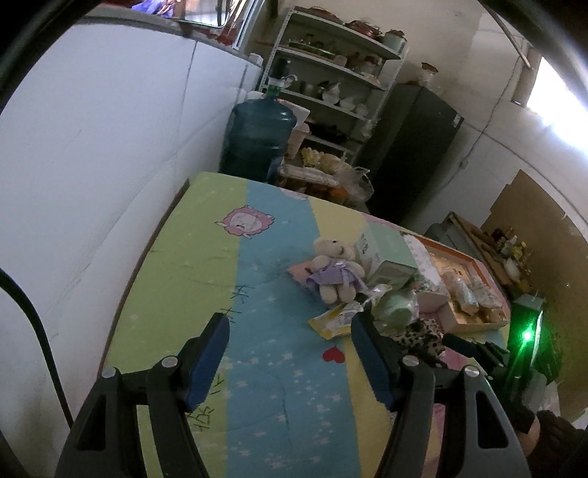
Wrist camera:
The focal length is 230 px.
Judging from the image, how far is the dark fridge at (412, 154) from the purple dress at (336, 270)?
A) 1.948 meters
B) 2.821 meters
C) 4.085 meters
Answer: A)
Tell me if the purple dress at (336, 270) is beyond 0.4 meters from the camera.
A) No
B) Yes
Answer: A)
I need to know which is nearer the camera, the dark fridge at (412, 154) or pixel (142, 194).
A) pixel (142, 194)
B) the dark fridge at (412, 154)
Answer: A)
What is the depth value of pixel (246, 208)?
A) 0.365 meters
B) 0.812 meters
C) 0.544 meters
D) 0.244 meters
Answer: A)
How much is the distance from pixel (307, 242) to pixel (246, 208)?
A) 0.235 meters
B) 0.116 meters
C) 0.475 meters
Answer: B)
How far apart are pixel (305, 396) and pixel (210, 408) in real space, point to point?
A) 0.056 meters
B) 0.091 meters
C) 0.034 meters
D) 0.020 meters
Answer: B)
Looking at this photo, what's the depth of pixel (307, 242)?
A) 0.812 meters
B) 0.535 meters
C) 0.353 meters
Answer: C)
